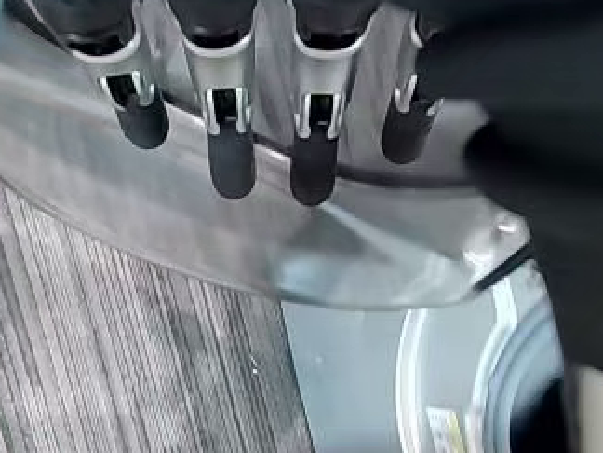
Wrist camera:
[request] Give the depth of point (477, 321) relative to the camera. Use cm. Answer in JSON.
[reply] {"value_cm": 42.3}
[request] Give the depth of point (43, 36) relative to the camera. Use cm. Answer in JSON.
[reply] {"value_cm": 20.7}
[request] Give the depth of point (486, 43) relative to the camera. Use cm. Answer in JSON.
[reply] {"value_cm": 6.6}
[request] Give the depth of point (41, 47) relative to the camera. Use cm. Answer in JSON.
[reply] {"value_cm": 20.9}
[request] Give the depth of point (205, 383) relative to the camera. Use cm. Answer in JSON.
[reply] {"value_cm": 63.2}
[request] Give the depth of point (391, 260) relative to the camera. Use cm. Answer in JSON.
[reply] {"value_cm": 25.7}
